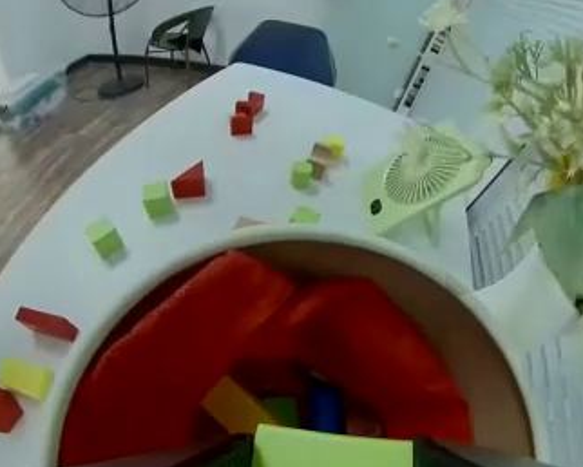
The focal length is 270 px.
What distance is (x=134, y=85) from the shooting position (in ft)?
7.206

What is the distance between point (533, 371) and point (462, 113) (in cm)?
70.0

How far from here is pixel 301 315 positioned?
117mm

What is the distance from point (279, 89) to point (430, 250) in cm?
50.4

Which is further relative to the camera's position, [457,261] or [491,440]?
[457,261]

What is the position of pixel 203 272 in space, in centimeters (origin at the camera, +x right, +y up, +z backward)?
(-3.1, -1.3, -9.5)

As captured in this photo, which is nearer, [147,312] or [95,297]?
[147,312]

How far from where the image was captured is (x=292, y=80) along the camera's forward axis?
0.690 meters

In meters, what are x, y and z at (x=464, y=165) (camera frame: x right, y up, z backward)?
(0.197, 0.089, -0.289)

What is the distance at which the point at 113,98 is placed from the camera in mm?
2105

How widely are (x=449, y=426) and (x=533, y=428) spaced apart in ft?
0.151

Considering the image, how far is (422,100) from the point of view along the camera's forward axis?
3.944 ft

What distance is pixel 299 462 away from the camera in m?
0.069

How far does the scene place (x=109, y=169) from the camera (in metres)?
0.396

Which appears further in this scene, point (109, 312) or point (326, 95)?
point (326, 95)

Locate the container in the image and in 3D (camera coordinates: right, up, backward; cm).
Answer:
(486, 364), at (9.0, -5.7, -9.7)

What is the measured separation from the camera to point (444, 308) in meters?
0.110
